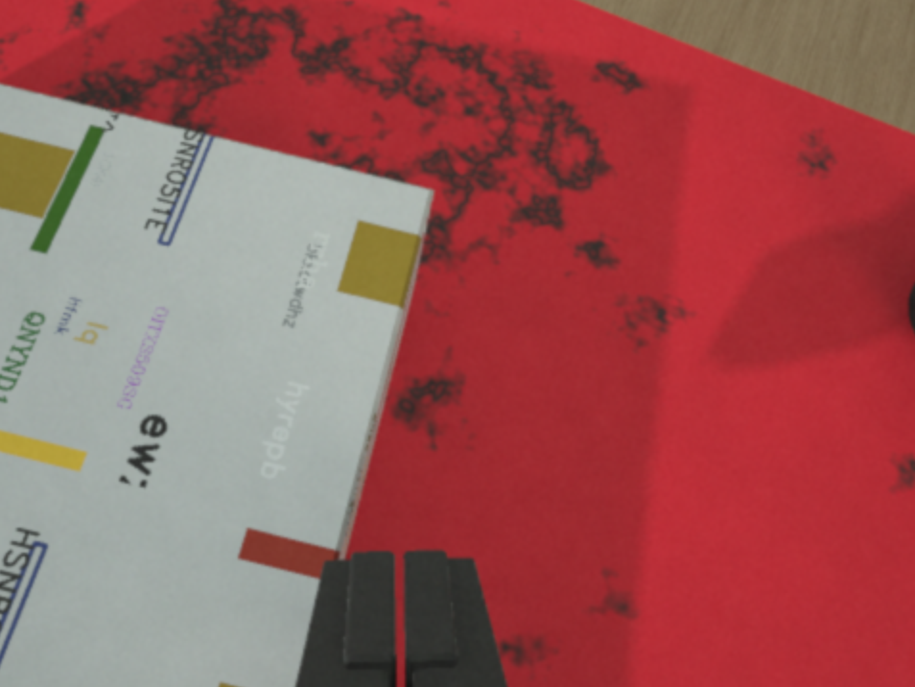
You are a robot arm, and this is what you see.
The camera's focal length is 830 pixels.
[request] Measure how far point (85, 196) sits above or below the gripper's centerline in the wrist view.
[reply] 4.4 cm up.
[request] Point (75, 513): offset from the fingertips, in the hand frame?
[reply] 4.6 cm to the left; 0.6 cm up; 1.4 cm forward.
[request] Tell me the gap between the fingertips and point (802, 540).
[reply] 9.9 cm.
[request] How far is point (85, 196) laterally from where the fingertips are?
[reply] 5.2 cm to the left.
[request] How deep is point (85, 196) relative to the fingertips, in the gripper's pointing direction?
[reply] 5.0 cm.
